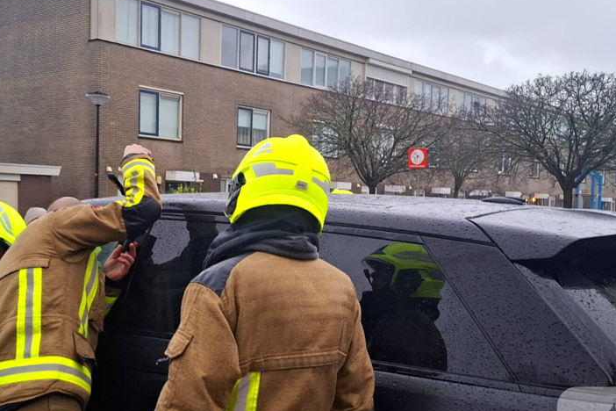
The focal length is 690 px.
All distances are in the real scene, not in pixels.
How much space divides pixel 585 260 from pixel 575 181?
799 inches

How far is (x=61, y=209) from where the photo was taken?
2790mm

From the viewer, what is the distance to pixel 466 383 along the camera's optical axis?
1996 mm

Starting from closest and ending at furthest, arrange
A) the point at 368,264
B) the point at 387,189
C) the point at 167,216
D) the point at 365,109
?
the point at 368,264 → the point at 167,216 → the point at 365,109 → the point at 387,189

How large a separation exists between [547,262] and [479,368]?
14.8 inches

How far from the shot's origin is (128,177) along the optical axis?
9.42ft

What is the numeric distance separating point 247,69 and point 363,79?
483 cm

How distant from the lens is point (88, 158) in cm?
2421

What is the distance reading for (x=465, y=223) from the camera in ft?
7.34

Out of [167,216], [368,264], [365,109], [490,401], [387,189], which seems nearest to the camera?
[490,401]

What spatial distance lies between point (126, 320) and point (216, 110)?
25.3m

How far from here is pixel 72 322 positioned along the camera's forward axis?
2672 mm

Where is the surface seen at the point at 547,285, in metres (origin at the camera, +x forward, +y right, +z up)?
(2.00, 0.70, -0.23)

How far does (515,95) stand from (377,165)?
513 centimetres

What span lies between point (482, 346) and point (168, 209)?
1537mm

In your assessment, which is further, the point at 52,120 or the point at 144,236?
the point at 52,120

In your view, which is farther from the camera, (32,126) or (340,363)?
(32,126)

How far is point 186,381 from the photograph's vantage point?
5.85 ft

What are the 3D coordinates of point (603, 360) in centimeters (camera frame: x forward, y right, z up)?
(185, 79, -42)

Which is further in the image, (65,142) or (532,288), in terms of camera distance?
(65,142)

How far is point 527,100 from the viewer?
19.8 meters

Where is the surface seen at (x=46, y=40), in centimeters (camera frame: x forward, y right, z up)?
(2543, -952, 597)

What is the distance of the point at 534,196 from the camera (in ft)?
139
